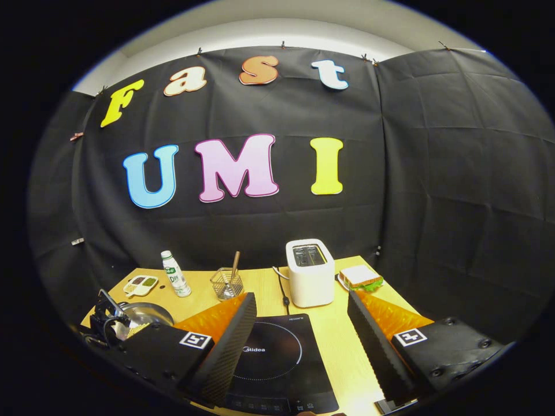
What's the distance to the spot at (309, 158) from the camera position? Measure in mm. 847 mm
Taking the spot at (253, 278) as the reference, how far behind it is the spot at (236, 179) in depth? Measure in mm. 141 mm
The spot at (288, 95) is how far from the camera? Measure in mm. 782 mm
Quick one: depth of the spot at (384, 317)? Measure in mm. 79 mm
